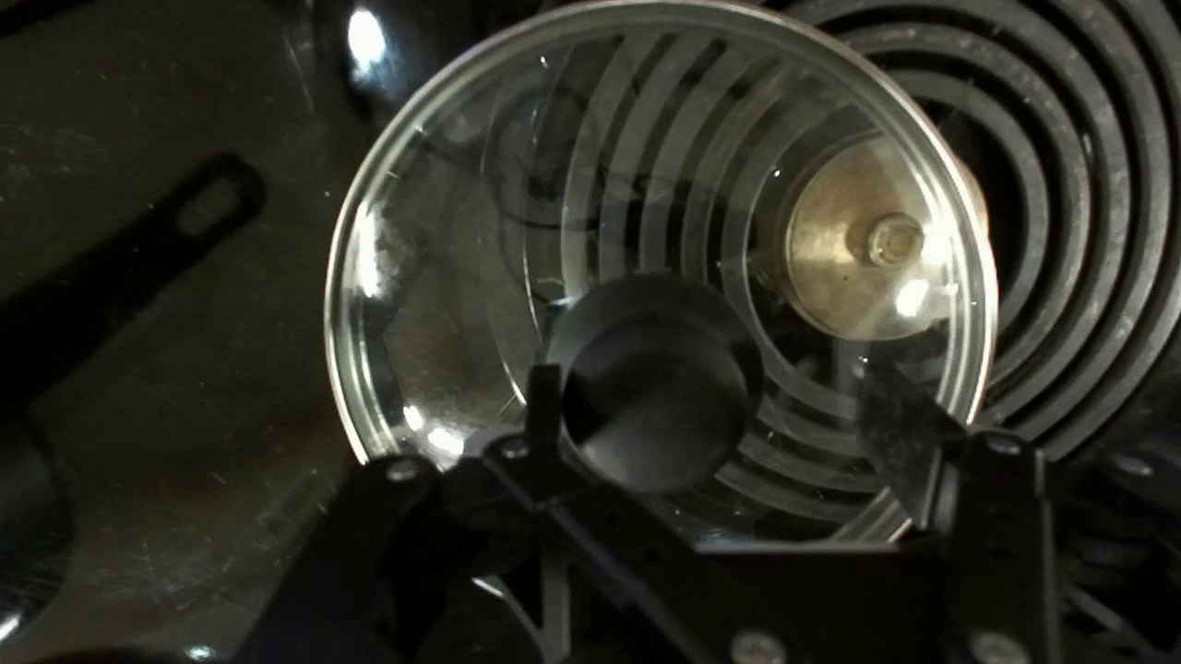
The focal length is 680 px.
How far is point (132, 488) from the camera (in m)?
0.226
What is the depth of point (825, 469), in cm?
21.8
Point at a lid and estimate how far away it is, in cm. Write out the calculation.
Position in the image: (653, 136)
Endpoints: (352, 184), (992, 336)
Apparent size = sqrt((992 - 352)**2 + (336 - 184)**2) = 658 px
Physical size ~ 19.0 cm
Distance from the camera = focal length * physical size / apparent size = 680 * 19.0 / 658 = 19.6 cm
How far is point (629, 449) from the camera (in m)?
0.161
